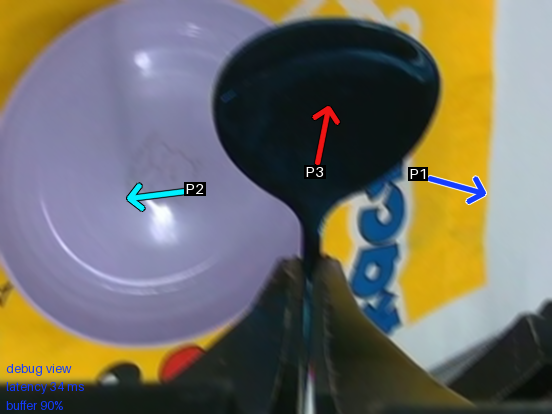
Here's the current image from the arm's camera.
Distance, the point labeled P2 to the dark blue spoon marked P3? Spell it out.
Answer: Ten inches.
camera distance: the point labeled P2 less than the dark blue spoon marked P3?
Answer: No.
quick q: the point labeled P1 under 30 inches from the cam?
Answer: Yes.
